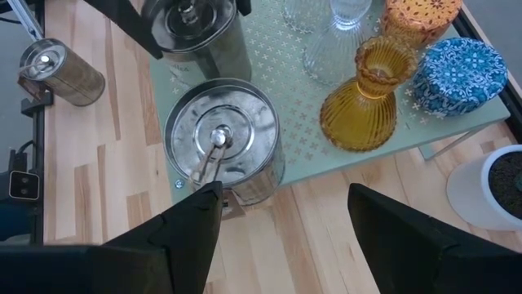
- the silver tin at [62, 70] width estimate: 0.067 metres
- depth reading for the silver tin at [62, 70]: 0.397 metres
